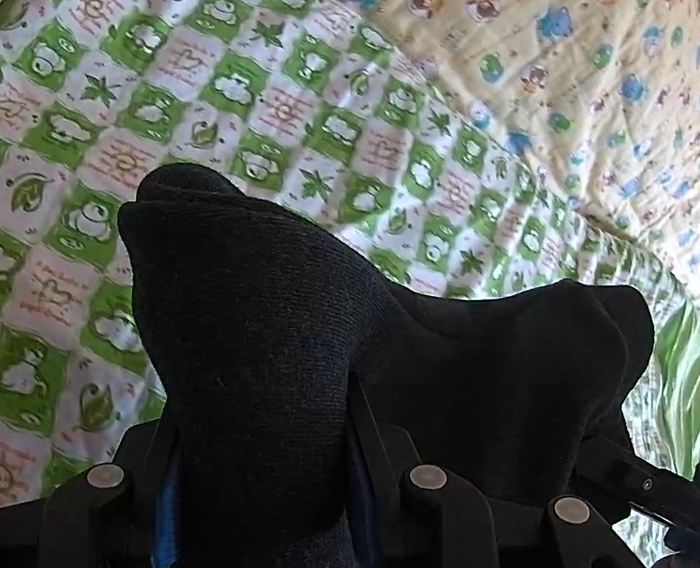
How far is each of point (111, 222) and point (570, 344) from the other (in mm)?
234

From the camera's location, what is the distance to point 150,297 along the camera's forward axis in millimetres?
98

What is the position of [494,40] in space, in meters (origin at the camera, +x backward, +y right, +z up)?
(-0.385, 0.137, 0.213)

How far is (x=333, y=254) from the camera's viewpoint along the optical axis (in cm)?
11.3

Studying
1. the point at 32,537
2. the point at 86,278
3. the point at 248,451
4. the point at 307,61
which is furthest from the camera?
the point at 307,61

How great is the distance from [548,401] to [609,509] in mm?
92

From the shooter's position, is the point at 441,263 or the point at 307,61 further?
the point at 441,263

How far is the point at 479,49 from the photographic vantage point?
0.393 metres

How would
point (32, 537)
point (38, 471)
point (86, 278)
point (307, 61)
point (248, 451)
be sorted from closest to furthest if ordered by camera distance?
1. point (32, 537)
2. point (248, 451)
3. point (38, 471)
4. point (86, 278)
5. point (307, 61)

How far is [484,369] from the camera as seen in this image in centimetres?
15.2

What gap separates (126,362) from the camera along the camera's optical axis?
0.221 meters

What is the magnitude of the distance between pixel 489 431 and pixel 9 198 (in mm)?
249

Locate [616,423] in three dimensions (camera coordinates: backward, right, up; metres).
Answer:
(-0.196, 0.126, -0.064)

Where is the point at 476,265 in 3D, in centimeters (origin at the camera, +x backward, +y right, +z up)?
(-41.2, 11.0, 1.5)

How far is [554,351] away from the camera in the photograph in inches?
6.51

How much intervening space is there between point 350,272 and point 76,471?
164 mm

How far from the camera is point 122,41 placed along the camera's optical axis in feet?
0.911

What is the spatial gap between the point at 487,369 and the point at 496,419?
17mm

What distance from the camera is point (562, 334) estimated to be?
0.171 m

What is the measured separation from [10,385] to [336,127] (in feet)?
0.921

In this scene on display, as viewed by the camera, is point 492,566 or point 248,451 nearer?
point 492,566

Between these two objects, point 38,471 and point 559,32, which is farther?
point 559,32

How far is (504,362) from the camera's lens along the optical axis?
0.156 m
